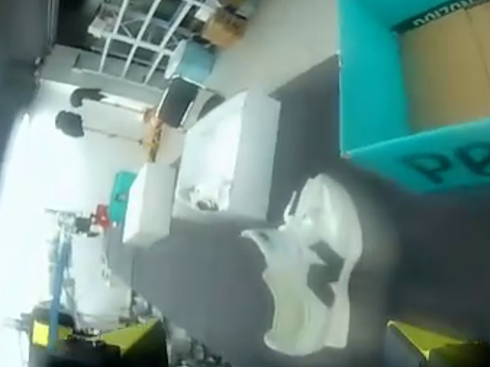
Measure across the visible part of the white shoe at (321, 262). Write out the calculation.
Physical span ≈ 15.5 cm
Edge pixels: (263, 275), (362, 254)
Apparent span = sqrt((362 - 263)^2 + (275 - 254)^2) = 101 px
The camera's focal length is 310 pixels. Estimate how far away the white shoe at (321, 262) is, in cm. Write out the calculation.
Distance = focal length * physical span / apparent span = 310 * 15.5 / 101 = 47.6 cm
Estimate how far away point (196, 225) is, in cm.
100.0
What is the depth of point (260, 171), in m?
0.67
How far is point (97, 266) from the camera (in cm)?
361.2
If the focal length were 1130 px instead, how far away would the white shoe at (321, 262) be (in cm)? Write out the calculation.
Distance = focal length * physical span / apparent span = 1130 * 15.5 / 101 = 173.4 cm
